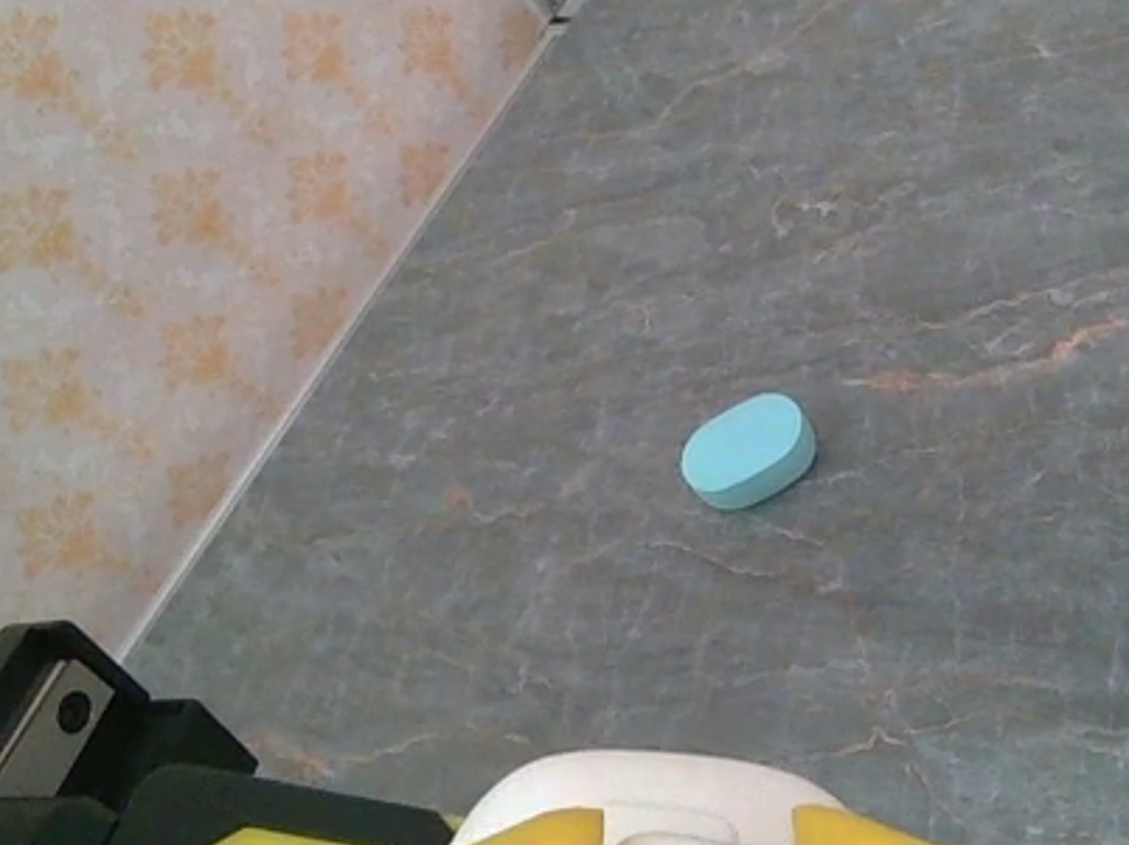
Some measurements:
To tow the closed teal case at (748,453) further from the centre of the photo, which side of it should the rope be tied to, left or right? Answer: right
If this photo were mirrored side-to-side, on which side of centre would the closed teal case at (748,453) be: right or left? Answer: left
